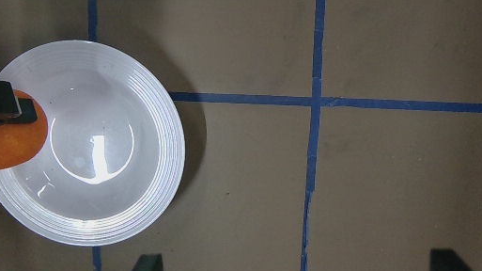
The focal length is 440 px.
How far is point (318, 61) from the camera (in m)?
0.470
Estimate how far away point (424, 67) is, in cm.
46.7
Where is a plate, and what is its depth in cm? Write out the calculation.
Location: (103, 176)
Edges: (73, 243), (101, 44)
Size in pixels = sqrt((101 - 73)^2 + (243 - 44)^2) = 201 px
Actual size: about 22.2 cm
Distance = focal length * actual size / size in pixels = 440 * 22.2 / 201 = 48.6 cm
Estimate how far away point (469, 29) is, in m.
0.459
